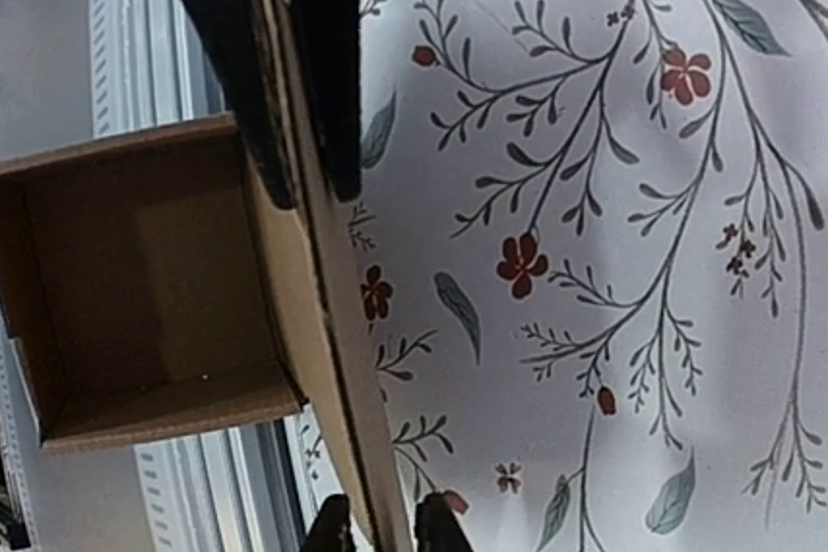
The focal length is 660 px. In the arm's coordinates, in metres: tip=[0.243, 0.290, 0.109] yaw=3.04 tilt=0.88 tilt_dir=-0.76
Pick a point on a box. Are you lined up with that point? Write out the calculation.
Box: at (175, 305)
Spot straight below the gripper: (641, 382)
Error right in the picture ≈ -0.184 m
Error up in the picture ≈ 0.013 m
Picture right, in the arm's axes = (cos(yaw), sin(yaw)) = (cos(3.04), sin(3.04)) = (-0.995, 0.101)
Picture up, in the arm's axes = (-sin(yaw), cos(yaw)) = (-0.101, -0.995)
Move = error right × picture right + error up × picture up = -0.184 × (-0.995, 0.101) + 0.013 × (-0.101, -0.995) = (0.182, -0.032) m
New position = tip + move = (0.243, 0.290) + (0.182, -0.032) = (0.425, 0.258) m
Length of the move = √(0.182² + (-0.032)²) = 0.185 m
Lined up (within 0.02 m)? 0.185 ≥ 0.02, so no
